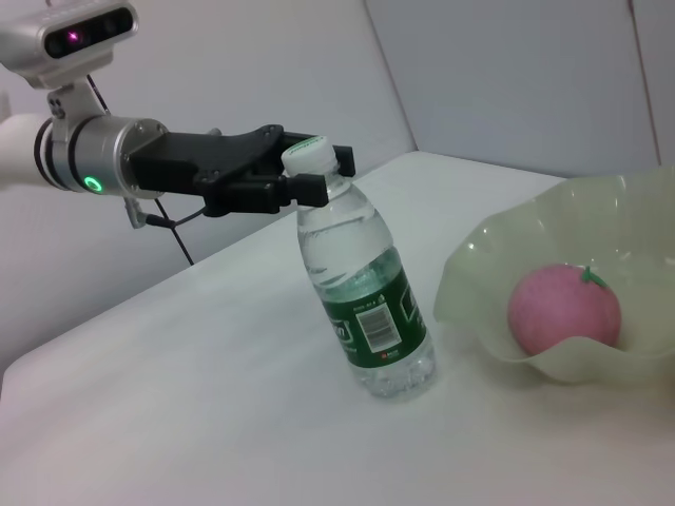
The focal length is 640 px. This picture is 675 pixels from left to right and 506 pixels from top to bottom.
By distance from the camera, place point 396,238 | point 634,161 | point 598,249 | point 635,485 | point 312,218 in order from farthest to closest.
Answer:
point 396,238 → point 634,161 → point 598,249 → point 312,218 → point 635,485

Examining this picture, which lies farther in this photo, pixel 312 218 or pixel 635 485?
pixel 312 218

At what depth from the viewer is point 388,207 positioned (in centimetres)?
74.9

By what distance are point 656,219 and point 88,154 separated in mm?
387

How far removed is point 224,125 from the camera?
0.818 meters

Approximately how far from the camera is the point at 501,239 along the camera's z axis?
482 millimetres

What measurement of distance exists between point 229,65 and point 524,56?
0.367m

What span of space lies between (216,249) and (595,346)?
2.059ft

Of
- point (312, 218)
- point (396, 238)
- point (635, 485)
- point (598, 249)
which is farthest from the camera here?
point (396, 238)

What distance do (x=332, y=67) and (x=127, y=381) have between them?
469 mm

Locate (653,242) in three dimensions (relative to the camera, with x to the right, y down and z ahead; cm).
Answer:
(22.0, -0.8, 45.8)

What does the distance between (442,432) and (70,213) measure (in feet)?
1.909

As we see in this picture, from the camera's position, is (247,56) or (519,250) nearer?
(519,250)

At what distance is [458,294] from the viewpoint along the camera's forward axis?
1.435 ft

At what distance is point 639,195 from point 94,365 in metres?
0.538

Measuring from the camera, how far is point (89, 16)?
14.43 inches

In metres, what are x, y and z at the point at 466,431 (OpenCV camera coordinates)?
(0.074, 0.107, 0.387)

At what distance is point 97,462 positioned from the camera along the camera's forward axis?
0.508 metres

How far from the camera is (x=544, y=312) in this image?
378 millimetres

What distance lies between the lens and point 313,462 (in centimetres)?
41.4

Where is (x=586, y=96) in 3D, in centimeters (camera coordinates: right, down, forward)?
(21.4, -13.9, 56.8)

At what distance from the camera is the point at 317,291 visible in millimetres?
410

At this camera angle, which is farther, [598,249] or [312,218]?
[598,249]
